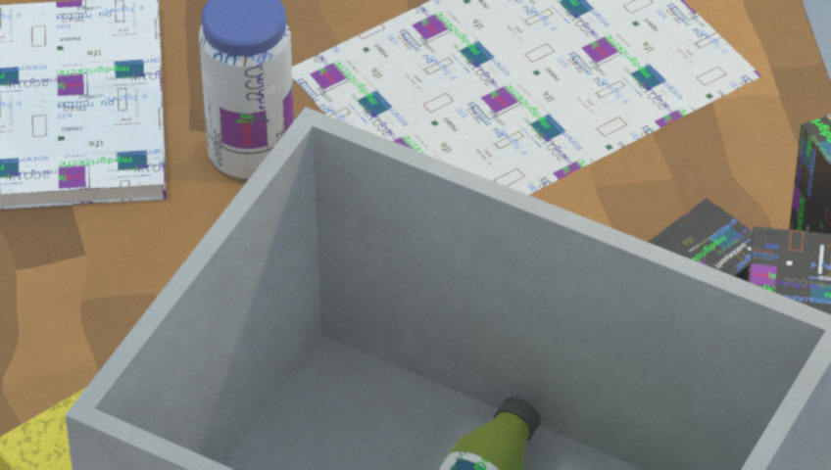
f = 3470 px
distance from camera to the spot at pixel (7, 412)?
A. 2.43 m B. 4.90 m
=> A. 2.43 m
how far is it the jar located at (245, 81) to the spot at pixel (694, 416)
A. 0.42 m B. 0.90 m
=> A. 0.42 m
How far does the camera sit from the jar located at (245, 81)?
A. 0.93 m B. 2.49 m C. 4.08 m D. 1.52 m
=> B. 2.49 m
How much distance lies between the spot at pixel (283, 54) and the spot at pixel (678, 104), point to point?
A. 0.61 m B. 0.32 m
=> B. 0.32 m
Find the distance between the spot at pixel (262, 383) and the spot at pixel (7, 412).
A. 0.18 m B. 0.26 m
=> A. 0.18 m
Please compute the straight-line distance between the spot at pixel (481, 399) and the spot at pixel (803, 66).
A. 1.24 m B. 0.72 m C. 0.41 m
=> C. 0.41 m
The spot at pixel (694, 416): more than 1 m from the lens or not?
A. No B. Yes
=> B. Yes
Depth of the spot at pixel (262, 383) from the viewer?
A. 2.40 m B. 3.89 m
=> A. 2.40 m
